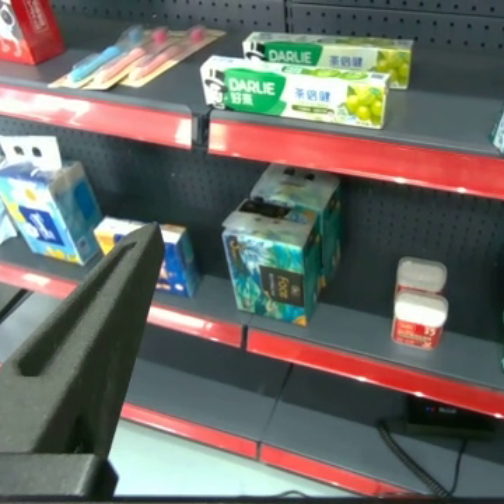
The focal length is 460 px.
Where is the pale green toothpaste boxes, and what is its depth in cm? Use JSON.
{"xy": [297, 91], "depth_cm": 50.2}
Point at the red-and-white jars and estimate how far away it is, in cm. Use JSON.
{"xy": [417, 303], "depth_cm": 73.0}
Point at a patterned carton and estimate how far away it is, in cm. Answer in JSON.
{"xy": [280, 241], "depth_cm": 67.2}
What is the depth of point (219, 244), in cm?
91.5
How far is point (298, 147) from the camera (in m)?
0.51
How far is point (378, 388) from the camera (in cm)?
107.5
